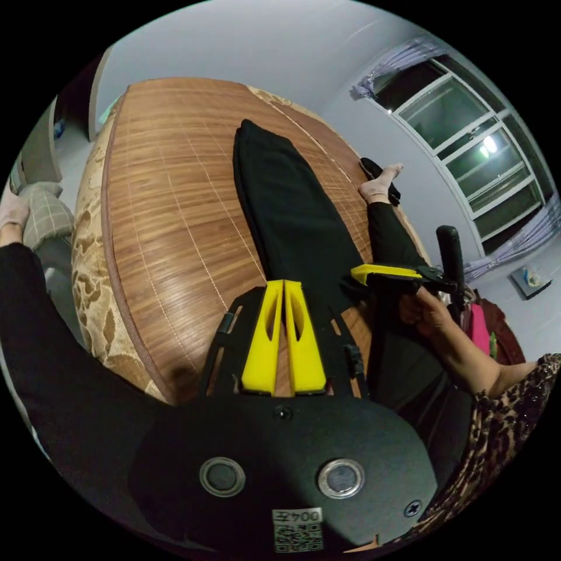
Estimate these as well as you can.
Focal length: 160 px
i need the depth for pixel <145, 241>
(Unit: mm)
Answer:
212 mm
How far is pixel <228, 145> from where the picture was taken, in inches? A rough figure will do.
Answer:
16 in
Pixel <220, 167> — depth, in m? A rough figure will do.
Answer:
0.35 m
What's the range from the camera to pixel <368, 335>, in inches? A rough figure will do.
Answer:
17 in
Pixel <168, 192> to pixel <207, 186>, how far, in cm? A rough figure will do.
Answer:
9 cm
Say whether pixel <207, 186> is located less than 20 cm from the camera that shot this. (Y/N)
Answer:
N
